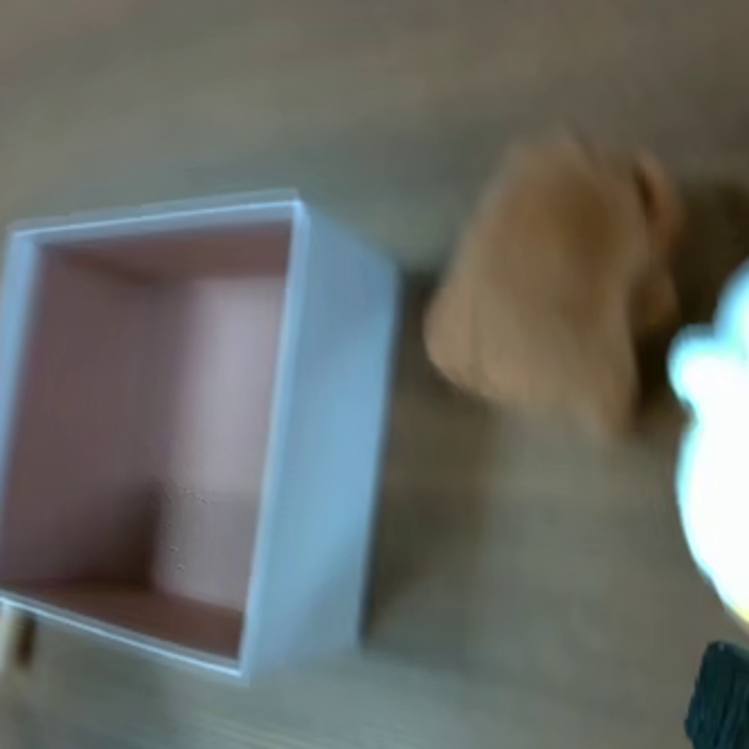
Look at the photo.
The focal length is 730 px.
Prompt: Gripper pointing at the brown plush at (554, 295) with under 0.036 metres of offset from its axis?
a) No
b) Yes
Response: a

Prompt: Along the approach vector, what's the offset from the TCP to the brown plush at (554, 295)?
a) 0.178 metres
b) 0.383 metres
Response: a

